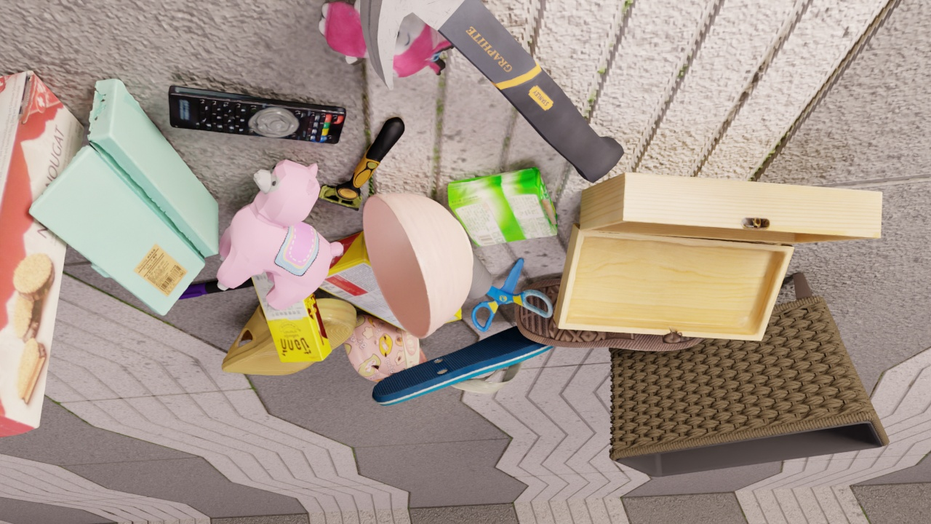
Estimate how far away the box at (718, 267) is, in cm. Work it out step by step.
Edge pixels: (579, 213), (881, 234)
True size across the view ≈ 31.6 cm
Apparent size = √((881 − 579)² + (234 − 213)²) = 303 px
Focal length ≈ 670 px
Depth = focal length × true size ÷ apparent size = 670 × 31.6 ÷ 303 = 69.9 cm
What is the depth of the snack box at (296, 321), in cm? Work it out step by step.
Edge pixels: (264, 273), (294, 362)
True size across the view ≈ 10.9 cm
Apparent size = √((294 − 264)² + (362 − 273)²) = 94 px
Depth = focal length × true size ÷ apparent size = 670 × 10.9 ÷ 94 = 77.7 cm
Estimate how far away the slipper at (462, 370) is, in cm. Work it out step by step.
Edge pixels: (374, 401), (528, 340)
True size across the view ≈ 22.9 cm
Apparent size = √((528 − 374)² + (401 − 340)²) = 166 px
Depth = focal length × true size ÷ apparent size = 670 × 22.9 ÷ 166 = 92.4 cm
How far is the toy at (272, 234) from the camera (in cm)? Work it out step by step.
Edge pixels: (282, 160), (282, 309)
True size across the view ≈ 14.9 cm
Apparent size = 309 − 160 = 149 px
Depth = focal length × true size ÷ apparent size = 670 × 14.9 ÷ 149 = 67.0 cm
